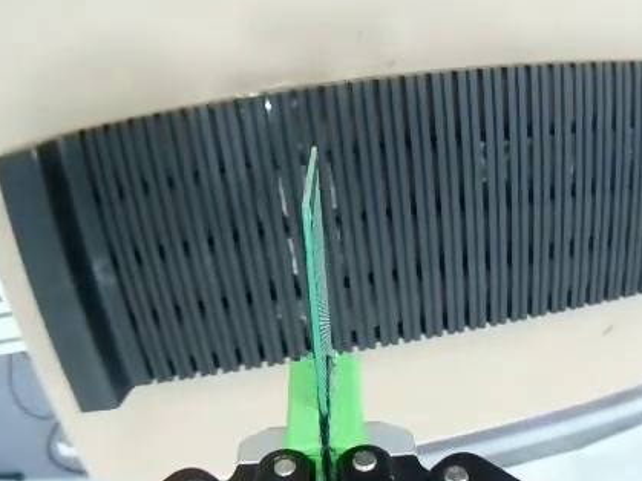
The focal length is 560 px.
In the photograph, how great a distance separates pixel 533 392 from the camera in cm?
42.2

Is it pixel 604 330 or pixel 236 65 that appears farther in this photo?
pixel 604 330

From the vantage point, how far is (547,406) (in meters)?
0.43

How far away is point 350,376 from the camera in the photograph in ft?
0.44

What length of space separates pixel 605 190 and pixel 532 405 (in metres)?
0.19

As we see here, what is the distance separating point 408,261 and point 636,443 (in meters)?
1.54

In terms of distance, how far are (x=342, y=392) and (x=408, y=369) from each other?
284mm

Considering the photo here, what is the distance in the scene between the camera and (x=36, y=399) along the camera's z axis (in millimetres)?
1297

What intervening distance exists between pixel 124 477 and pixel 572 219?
0.40 m

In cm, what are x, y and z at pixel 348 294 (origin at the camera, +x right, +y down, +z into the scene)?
(1.8, 3.5, 35.7)

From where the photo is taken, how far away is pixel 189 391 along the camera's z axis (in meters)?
0.39

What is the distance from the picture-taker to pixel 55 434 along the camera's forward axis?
1339 millimetres

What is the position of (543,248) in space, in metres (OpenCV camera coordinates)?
(0.149, 0.005, 0.353)

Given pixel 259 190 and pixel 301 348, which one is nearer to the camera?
pixel 259 190

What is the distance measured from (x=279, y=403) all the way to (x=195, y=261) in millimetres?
134

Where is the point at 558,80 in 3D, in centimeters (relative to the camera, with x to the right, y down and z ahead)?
(14.6, -10.0, 31.4)

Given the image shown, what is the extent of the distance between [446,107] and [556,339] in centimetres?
21.1

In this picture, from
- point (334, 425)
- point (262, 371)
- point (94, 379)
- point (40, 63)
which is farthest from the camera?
point (262, 371)

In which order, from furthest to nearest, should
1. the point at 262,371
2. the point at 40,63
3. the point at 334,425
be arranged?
the point at 262,371, the point at 40,63, the point at 334,425

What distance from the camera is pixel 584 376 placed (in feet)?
1.38

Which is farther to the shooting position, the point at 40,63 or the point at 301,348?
the point at 301,348

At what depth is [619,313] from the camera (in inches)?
15.93

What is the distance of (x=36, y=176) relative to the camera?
28.7 cm
